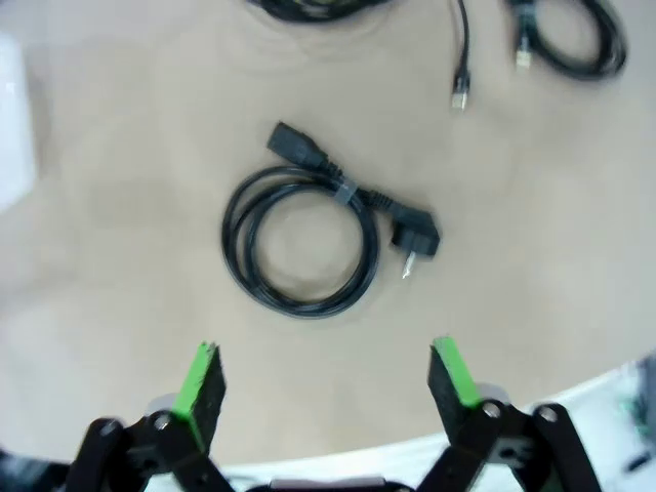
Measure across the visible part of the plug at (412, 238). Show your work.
Physical size ~ 3.5 cm
Edge pixels: (393, 245), (437, 231)
Apparent size = sqrt((437 - 393)**2 + (245 - 231)**2) = 46 px
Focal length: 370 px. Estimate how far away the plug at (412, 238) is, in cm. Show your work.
Distance = focal length * physical size / apparent size = 370 * 3.5 / 46 = 28.2 cm
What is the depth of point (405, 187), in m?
0.290
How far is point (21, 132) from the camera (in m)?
0.257
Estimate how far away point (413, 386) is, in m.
0.334
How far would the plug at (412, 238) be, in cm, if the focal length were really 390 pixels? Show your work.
Distance = focal length * physical size / apparent size = 390 * 3.5 / 46 = 29.7 cm
